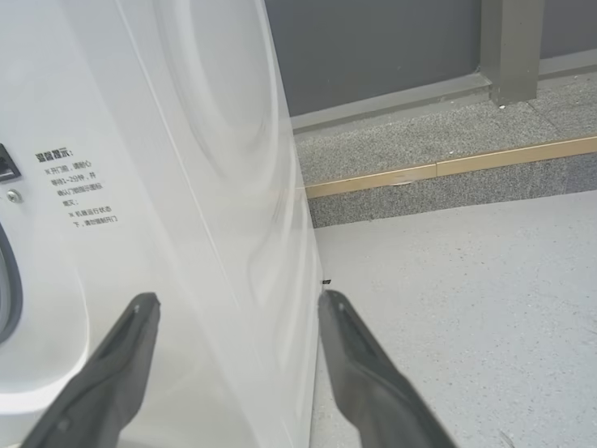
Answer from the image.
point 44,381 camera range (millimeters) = 359
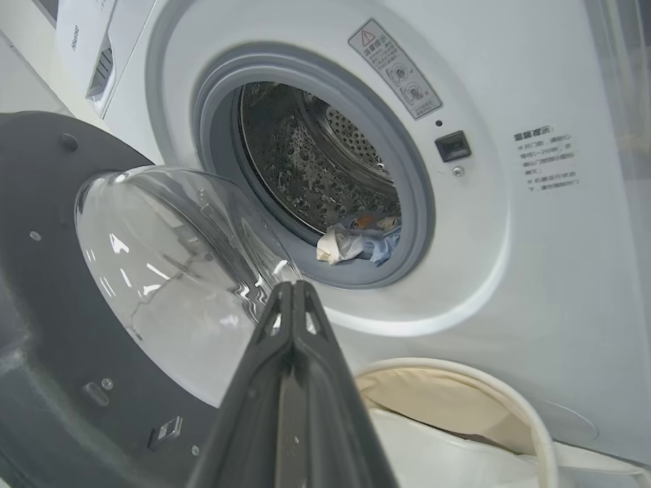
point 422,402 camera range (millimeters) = 503
